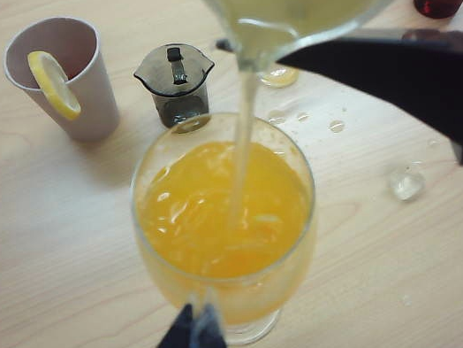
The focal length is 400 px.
(1) From the wrist camera view, how far is the cup seen at (70, 39) from the fingertips? Tell me briefly.
Solution: 31.6 centimetres, roughly.
